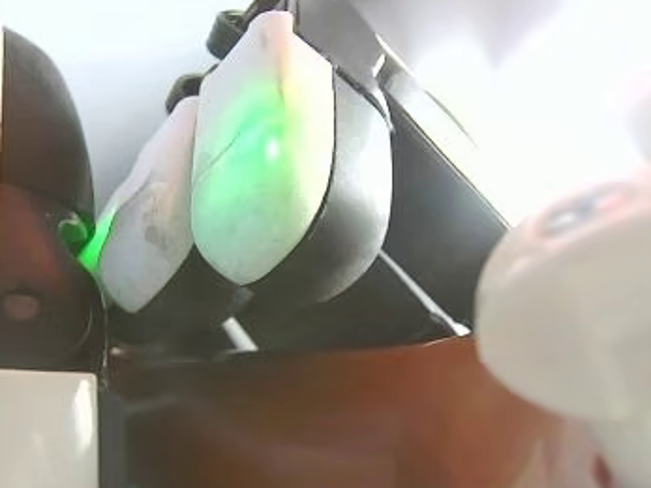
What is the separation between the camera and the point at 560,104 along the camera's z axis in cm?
42.9

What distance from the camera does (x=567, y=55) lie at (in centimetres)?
40.8

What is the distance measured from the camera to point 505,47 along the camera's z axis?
42.8 cm

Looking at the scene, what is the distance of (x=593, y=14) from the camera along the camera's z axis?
15.19 inches

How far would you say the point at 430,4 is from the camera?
44.1 centimetres

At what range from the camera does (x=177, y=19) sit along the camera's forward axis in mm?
401

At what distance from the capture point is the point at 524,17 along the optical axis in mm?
411
